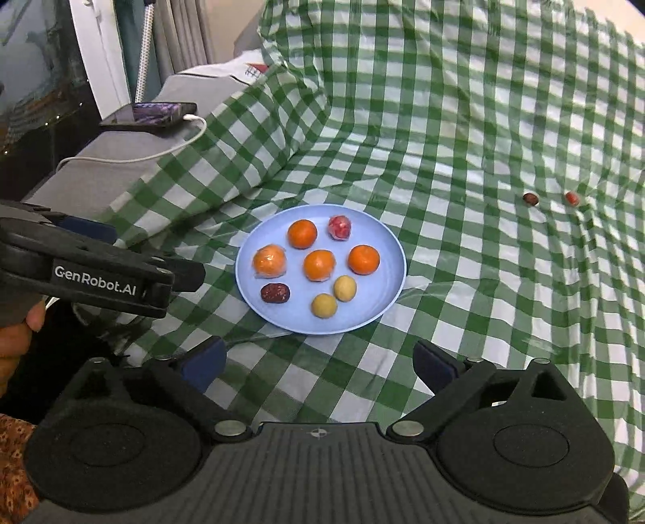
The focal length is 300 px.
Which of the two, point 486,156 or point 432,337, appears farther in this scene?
point 486,156

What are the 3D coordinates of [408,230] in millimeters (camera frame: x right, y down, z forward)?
(127, -56, 418)

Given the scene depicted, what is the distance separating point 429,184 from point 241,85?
37.3cm

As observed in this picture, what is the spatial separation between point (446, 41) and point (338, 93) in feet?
0.89

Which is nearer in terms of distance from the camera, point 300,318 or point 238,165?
point 300,318

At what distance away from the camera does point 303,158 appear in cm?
54.0

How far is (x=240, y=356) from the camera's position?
0.958 ft

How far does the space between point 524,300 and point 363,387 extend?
24.0 centimetres

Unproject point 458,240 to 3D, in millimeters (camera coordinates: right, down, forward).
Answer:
(199, -43, 401)

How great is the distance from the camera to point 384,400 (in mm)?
265

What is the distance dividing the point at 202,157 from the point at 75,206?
7.44 inches

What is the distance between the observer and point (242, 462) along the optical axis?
0.152ft

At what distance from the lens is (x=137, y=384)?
2.87 inches

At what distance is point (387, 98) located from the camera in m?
0.55

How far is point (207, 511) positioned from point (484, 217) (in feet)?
1.63

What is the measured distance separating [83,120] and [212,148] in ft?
5.34

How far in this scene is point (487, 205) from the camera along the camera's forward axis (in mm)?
440

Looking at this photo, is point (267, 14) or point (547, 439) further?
point (267, 14)

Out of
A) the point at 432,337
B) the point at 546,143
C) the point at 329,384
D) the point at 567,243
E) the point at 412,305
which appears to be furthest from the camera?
the point at 546,143

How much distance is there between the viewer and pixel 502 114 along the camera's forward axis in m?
0.47

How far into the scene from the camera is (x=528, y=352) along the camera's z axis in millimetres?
280

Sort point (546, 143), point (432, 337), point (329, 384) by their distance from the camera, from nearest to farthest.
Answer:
point (329, 384), point (432, 337), point (546, 143)

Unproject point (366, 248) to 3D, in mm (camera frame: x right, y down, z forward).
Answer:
(55, -26, 357)
